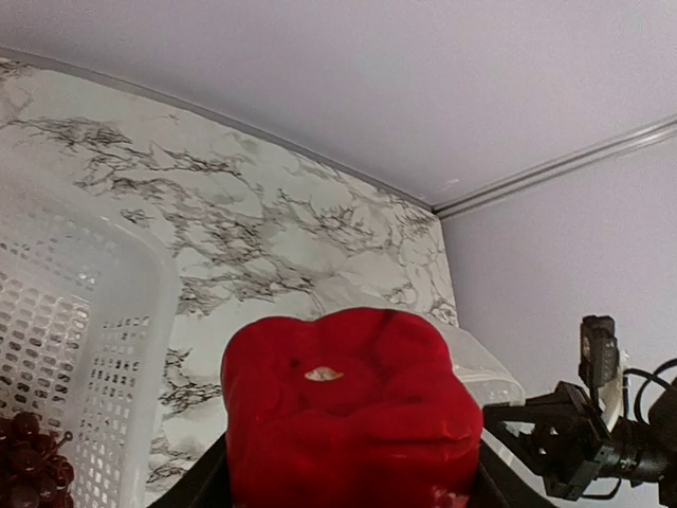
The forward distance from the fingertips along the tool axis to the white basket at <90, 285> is 15.6 centimetres.
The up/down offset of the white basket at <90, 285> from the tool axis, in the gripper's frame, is 3.6 centimetres down.
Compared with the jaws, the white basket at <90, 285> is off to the left.
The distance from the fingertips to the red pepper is 2.9 centimetres.
